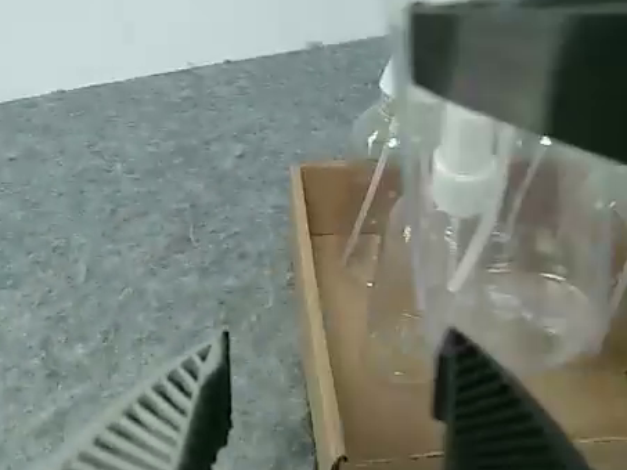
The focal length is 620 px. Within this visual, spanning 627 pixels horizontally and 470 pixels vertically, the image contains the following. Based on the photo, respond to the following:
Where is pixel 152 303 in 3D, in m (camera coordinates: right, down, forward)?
(-0.074, 0.032, 0.286)

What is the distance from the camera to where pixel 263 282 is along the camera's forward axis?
0.294m

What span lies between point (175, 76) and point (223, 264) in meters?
0.174

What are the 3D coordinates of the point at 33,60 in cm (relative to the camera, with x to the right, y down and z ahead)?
(-18.0, -11.3, 40.3)

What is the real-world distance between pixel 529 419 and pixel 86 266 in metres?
0.248

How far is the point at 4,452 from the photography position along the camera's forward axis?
9.41 inches

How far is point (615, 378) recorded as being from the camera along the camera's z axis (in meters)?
0.265

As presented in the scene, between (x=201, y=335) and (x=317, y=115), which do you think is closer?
(x=201, y=335)

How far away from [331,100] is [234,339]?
183mm

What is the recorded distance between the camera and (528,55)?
0.080m

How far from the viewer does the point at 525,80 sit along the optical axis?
3.22 inches

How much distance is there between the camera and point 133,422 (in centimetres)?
9.6

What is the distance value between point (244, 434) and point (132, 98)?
0.793 feet

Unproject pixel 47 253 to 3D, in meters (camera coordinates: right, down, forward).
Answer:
(-0.131, 0.009, 0.306)

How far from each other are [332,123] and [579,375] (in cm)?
19.5

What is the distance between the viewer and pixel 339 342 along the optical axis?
0.276 m

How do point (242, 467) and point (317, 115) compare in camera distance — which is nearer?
point (242, 467)

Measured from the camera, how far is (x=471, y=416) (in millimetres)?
99

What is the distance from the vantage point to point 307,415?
0.821ft

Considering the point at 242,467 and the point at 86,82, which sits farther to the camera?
the point at 86,82

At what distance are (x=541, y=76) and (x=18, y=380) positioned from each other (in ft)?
0.817
